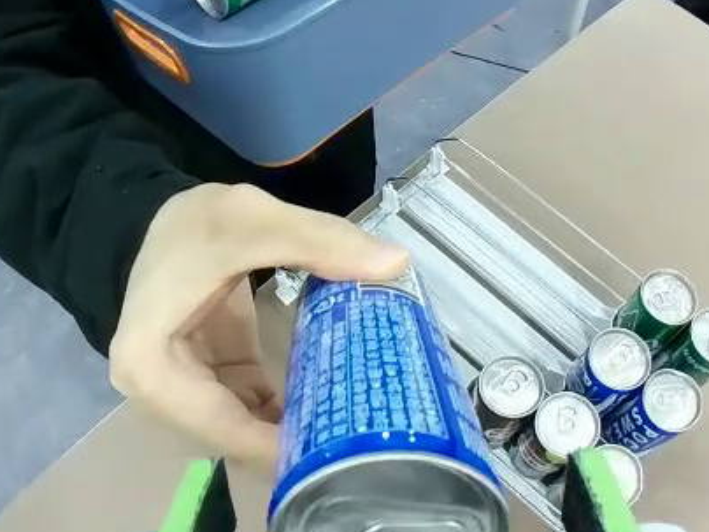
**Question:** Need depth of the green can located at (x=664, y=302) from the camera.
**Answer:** 19.4 inches

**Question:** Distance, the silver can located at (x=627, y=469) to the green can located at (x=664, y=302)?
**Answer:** 5.6 inches

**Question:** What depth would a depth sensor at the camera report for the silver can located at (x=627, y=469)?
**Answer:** 17.4 inches

